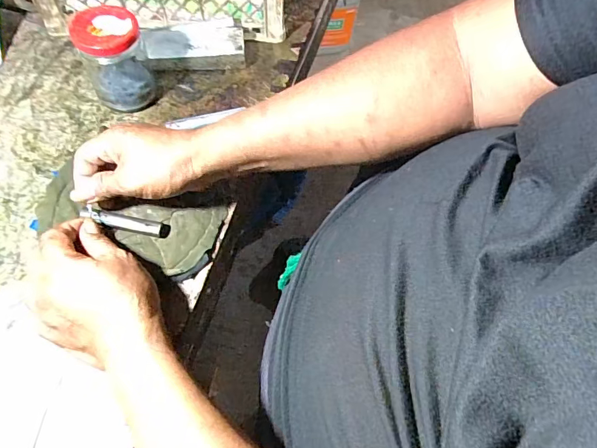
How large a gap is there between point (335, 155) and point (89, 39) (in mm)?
266

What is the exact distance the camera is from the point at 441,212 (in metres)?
0.258

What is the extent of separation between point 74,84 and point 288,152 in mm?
309

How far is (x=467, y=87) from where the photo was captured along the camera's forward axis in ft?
1.031

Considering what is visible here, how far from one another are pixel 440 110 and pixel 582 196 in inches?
6.21

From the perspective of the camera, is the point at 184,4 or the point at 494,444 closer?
the point at 494,444

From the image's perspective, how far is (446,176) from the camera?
0.280 metres

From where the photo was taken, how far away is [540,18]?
242 mm

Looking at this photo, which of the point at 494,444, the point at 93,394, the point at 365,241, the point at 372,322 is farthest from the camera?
the point at 93,394

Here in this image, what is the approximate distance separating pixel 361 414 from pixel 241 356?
2.201 ft

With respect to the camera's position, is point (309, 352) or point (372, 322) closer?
point (372, 322)

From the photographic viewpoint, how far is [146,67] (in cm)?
48.0

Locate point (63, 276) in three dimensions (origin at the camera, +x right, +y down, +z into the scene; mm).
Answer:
(-180, 40, 322)

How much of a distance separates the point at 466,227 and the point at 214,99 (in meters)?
0.357

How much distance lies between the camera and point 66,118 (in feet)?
1.553

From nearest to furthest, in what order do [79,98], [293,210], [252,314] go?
[79,98] → [252,314] → [293,210]

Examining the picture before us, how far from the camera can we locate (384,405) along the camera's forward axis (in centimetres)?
22.8

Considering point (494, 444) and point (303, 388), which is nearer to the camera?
point (494, 444)

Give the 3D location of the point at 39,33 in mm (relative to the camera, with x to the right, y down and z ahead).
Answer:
(-337, -247, 546)

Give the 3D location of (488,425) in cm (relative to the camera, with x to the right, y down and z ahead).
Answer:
(7.6, 8.0, 16.8)

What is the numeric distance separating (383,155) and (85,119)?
33.8 cm

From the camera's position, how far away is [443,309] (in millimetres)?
229

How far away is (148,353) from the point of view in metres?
0.300
